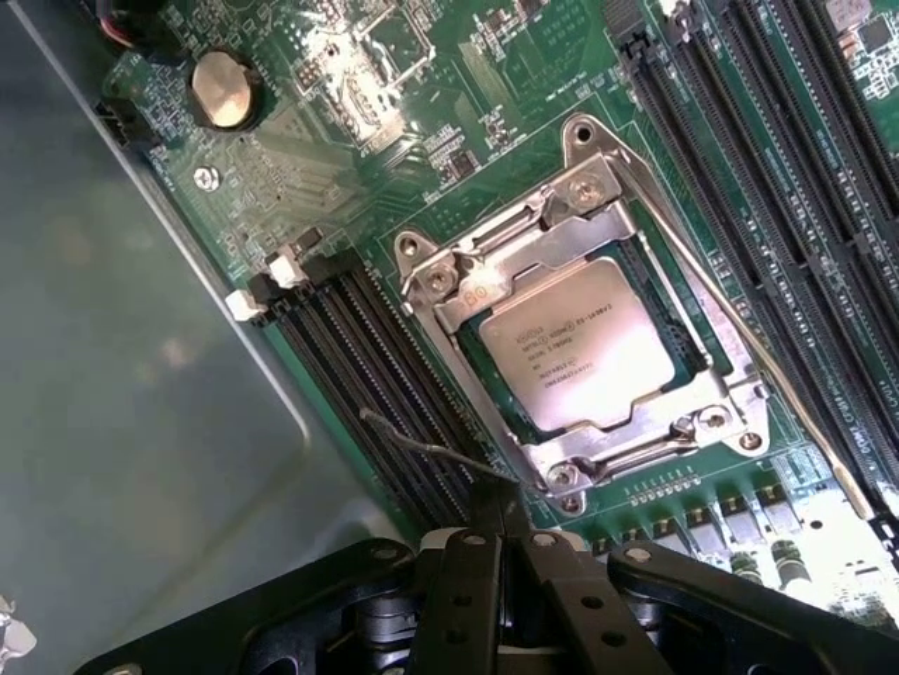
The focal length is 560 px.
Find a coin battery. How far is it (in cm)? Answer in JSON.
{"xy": [225, 87], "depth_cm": 15.6}
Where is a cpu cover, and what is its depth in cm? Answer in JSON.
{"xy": [464, 281], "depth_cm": 15.1}
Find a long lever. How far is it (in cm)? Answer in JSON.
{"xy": [732, 322], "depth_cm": 14.0}
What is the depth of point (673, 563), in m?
0.100
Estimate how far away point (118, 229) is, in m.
0.161
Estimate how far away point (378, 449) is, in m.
0.184
